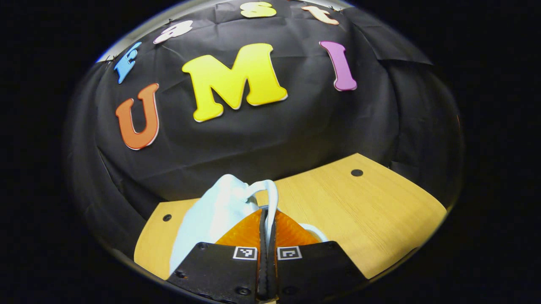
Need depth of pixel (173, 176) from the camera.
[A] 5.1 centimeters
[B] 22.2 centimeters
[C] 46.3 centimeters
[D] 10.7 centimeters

C

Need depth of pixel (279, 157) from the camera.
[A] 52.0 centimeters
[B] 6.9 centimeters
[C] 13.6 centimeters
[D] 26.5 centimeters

A

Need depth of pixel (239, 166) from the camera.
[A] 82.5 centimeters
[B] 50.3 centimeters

B

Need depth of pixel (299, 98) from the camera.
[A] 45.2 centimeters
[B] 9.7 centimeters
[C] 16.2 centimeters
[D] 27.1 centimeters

A

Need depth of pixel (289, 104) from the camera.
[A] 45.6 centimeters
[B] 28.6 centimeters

A

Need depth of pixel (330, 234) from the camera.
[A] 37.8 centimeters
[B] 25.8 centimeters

B

